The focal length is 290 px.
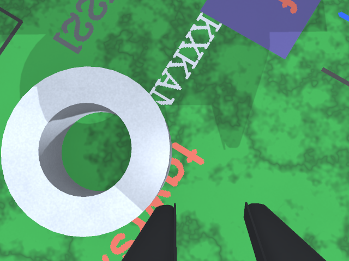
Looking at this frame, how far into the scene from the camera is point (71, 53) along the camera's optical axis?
0.122m

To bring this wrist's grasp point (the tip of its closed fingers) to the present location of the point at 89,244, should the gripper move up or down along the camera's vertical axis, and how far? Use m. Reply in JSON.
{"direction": "down", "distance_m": 0.018}

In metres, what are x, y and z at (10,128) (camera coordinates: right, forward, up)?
(-0.057, 0.100, 0.001)

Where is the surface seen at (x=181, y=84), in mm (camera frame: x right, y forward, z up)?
(3, 120, 19)

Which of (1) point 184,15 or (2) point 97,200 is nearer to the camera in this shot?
(2) point 97,200

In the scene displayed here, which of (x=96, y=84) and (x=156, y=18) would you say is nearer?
(x=96, y=84)

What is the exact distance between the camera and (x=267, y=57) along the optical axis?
0.392 ft

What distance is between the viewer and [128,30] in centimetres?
12.3

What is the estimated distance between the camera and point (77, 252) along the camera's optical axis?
114 millimetres

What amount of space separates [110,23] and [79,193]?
0.071m

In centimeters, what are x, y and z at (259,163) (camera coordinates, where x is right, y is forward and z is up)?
(3.4, 11.5, -1.3)

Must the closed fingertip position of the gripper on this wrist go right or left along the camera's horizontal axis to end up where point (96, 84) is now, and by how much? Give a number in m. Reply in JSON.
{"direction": "left", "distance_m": 0.039}

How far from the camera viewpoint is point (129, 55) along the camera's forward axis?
0.399ft

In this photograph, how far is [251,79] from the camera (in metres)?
0.119

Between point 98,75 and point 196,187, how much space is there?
56mm

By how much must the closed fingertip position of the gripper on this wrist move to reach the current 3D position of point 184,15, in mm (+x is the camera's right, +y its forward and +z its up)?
(-8, 27, 75)

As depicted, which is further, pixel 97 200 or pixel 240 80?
pixel 240 80

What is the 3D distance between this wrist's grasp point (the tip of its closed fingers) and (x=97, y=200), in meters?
0.037

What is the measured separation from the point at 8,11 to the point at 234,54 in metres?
0.098

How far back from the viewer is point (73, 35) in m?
0.123

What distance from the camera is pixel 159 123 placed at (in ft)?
0.324

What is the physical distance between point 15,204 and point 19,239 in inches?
0.53

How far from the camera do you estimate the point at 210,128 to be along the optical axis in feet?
0.385

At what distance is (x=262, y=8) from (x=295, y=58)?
26 millimetres

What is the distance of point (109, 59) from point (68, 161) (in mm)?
45
